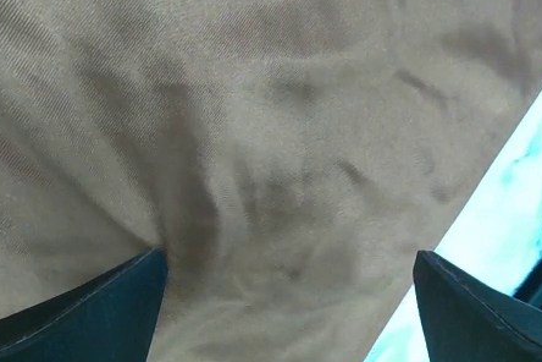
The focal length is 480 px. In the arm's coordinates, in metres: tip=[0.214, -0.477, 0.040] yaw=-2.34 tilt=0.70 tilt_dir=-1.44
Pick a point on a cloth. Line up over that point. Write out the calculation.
Cloth: at (264, 91)
Where the gripper would land: (260, 237)
Gap right in the picture ≈ 0.003 m
Gap up in the picture ≈ 0.050 m
Picture right, in the arm's axes = (cos(yaw), sin(yaw)) = (cos(-2.34), sin(-2.34)) = (-0.696, -0.718)
Picture up, in the arm's axes = (-sin(yaw), cos(yaw)) = (0.718, -0.696)
Move = gap right × picture right + gap up × picture up = 0.003 × (-0.696, -0.718) + 0.050 × (0.718, -0.696) = (0.034, -0.037) m
Target = tip + move = (0.214, -0.477) + (0.034, -0.037) = (0.248, -0.514) m
Length of the move = √(0.034² + (-0.037)²) = 0.050 m
Lined up before moving (within 0.02 m)? 0.050 ≥ 0.02, so no
